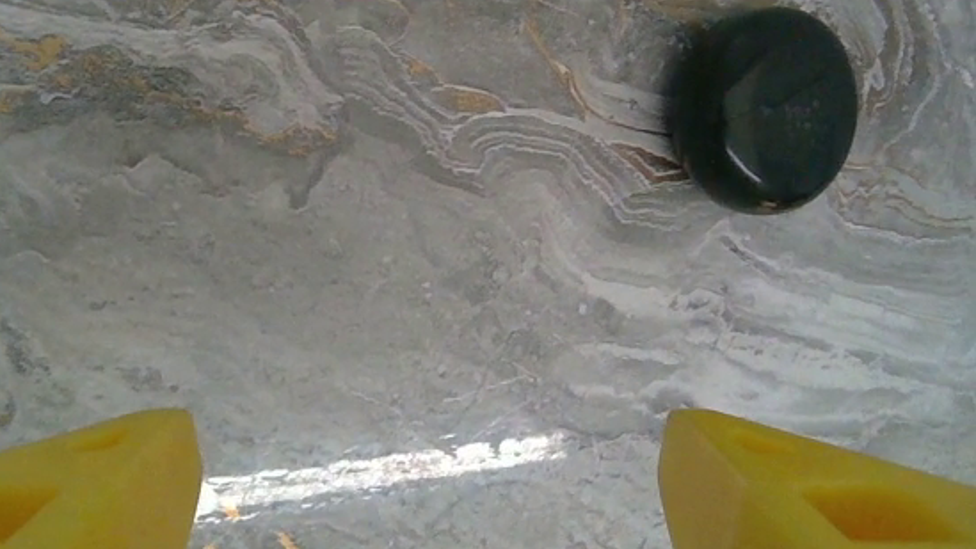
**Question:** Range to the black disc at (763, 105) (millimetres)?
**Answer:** 159mm

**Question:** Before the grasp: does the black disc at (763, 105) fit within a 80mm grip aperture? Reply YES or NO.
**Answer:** YES

